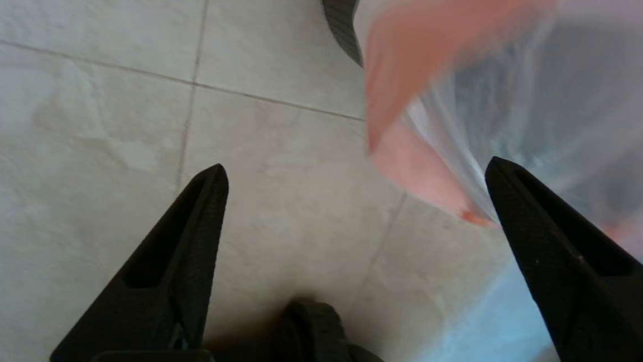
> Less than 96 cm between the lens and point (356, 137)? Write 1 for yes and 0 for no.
1
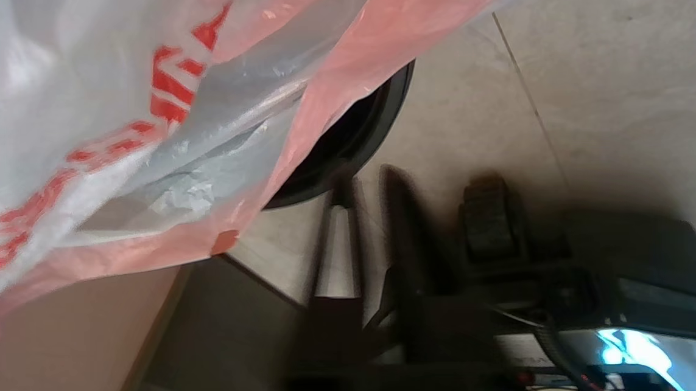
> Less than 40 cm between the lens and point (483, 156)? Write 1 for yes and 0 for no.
0
